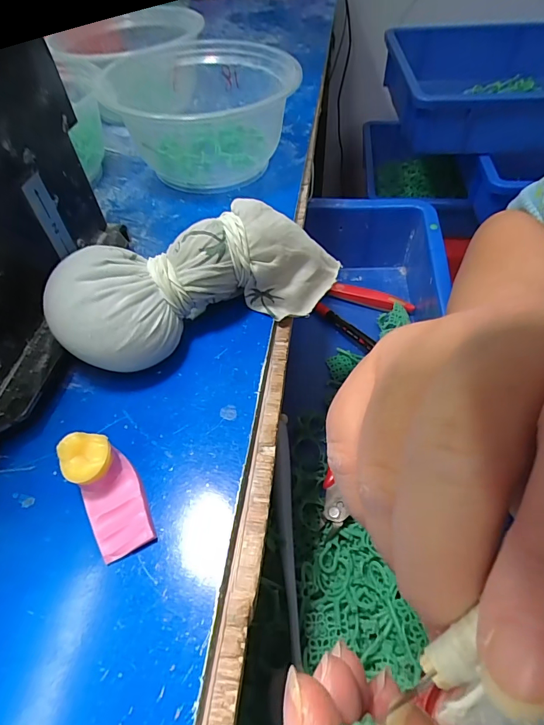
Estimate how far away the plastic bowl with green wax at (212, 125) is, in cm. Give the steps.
Endpoints: (96, 83), (301, 83)
Physical span ≈ 15.5 cm
Span in the image = 301 − 96 = 205 px
Focal length ≈ 400 px
Depth = focal length × physical span / span in the image = 400 × 15.5 / 205 = 30.2 cm
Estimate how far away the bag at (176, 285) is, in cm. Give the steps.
Endpoints: (51, 330), (316, 242)
Physical span ≈ 14.1 cm
Span in the image = √((316 − 51)² + (330 − 242)²) = 279 px
Depth = focal length × physical span / span in the image = 400 × 14.1 / 279 = 20.2 cm
